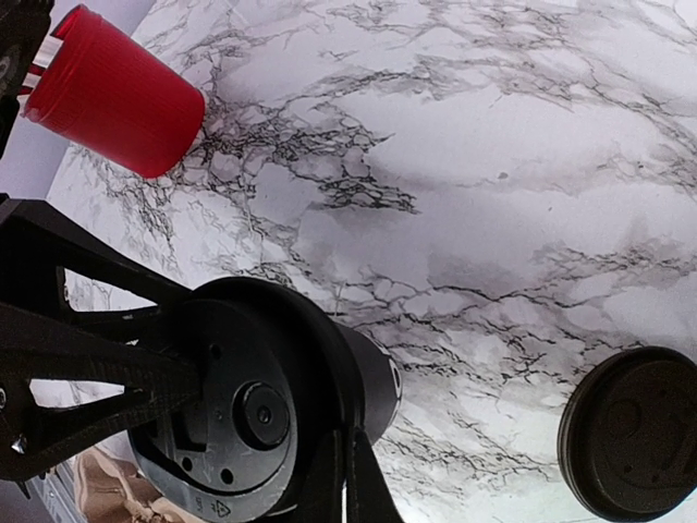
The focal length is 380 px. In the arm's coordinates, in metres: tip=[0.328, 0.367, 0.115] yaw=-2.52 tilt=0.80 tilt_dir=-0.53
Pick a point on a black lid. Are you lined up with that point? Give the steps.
Black lid: at (627, 430)
Going straight down, the gripper lands at: (421, 400)
Error right in the image ≈ 0.103 m
Error up in the image ≈ -0.019 m
Image right, in the arm's axes = (cos(yaw), sin(yaw)) = (cos(-2.52), sin(-2.52)) = (-0.813, -0.582)
Image up, in the arm's axes = (-sin(yaw), cos(yaw)) = (0.582, -0.813)
Move = error right · image right + error up · image up = 0.103 · (-0.813, -0.582) + (-0.019) · (0.582, -0.813) = (-0.095, -0.044) m
New position = tip + move = (0.328, 0.367) + (-0.095, -0.044) = (0.233, 0.323) m
Distance to move = √((-0.095)² + (-0.044)²) = 0.105 m
Lined up (within 0.02 m)? 0.105 ≥ 0.02, so no
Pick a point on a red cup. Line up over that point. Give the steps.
Red cup: at (105, 95)
Going straight down, the gripper lands at: (421, 400)
Error right in the image ≈ -0.201 m
Error up in the image ≈ 0.210 m
Image right, in the arm's axes = (cos(yaw), sin(yaw)) = (cos(-2.52), sin(-2.52)) = (-0.813, -0.582)
Image up, in the arm's axes = (-sin(yaw), cos(yaw)) = (0.582, -0.813)
Move = error right · image right + error up · image up = -0.201 · (-0.813, -0.582) + 0.210 · (0.582, -0.813) = (0.286, -0.054) m
New position = tip + move = (0.328, 0.367) + (0.286, -0.054) = (0.614, 0.313) m
Distance to move = √(0.286² + (-0.054)²) = 0.291 m
Lined up already (within 0.02 m)? 0.291 ≥ 0.02, so no
